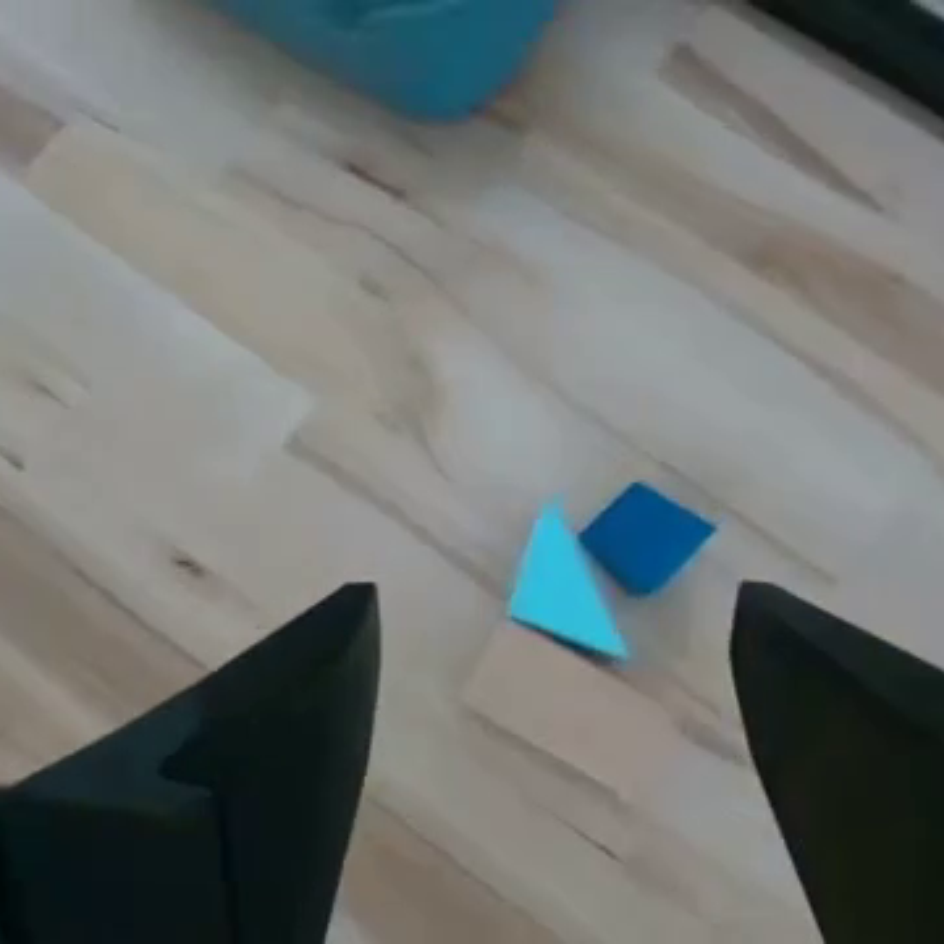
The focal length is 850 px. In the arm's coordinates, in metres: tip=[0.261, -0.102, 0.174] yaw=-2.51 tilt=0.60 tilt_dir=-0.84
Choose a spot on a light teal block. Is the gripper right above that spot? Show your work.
Light teal block: pixel (559, 604)
Where the gripper would land: (553, 655)
Error right in the image ≈ 0.003 m
Error up in the image ≈ 0.015 m
Image right, in the arm's axes = (cos(yaw), sin(yaw)) = (cos(-2.51), sin(-2.51)) = (-0.807, -0.590)
Image up, in the arm's axes = (-sin(yaw), cos(yaw)) = (0.590, -0.807)
Move = error right × image right + error up × image up = 0.003 × (-0.807, -0.590) + 0.015 × (0.590, -0.807) = (0.006, -0.014) m
Goal = tip + move = (0.261, -0.102) + (0.006, -0.014) = (0.267, -0.116) m
Distance to move = √(0.006² + (-0.014)²) = 0.015 m
Lined up (within 0.02 m)? 0.015 < 0.02, so yes
